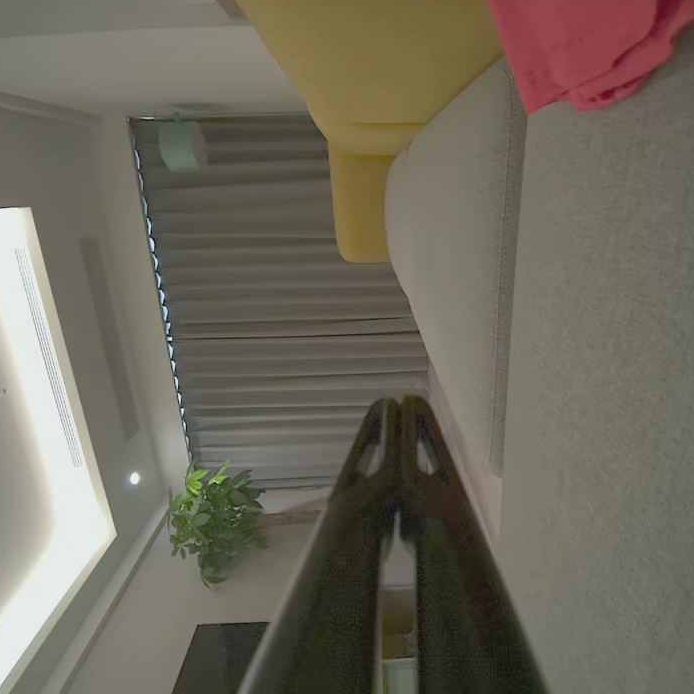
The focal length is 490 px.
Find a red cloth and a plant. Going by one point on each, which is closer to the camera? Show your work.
Red cloth: at (587, 25), depth ≈ 17.5 cm
Plant: at (214, 510), depth ≈ 335.6 cm
Depths: 17.5 < 335.6
Closer: red cloth
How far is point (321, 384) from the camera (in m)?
4.017
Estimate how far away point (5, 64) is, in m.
1.853
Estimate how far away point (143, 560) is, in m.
3.508
